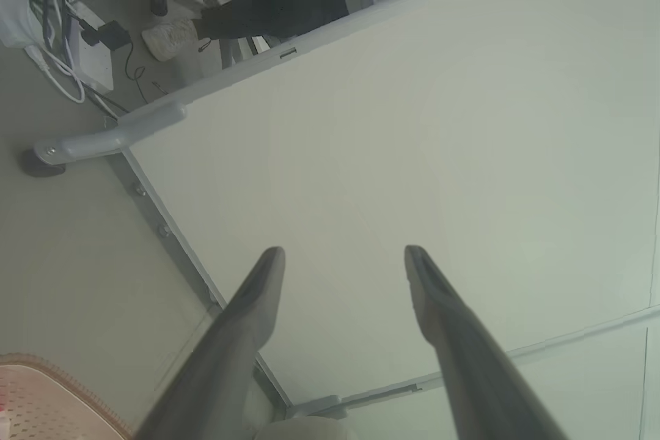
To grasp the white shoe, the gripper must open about 0.117 meters.
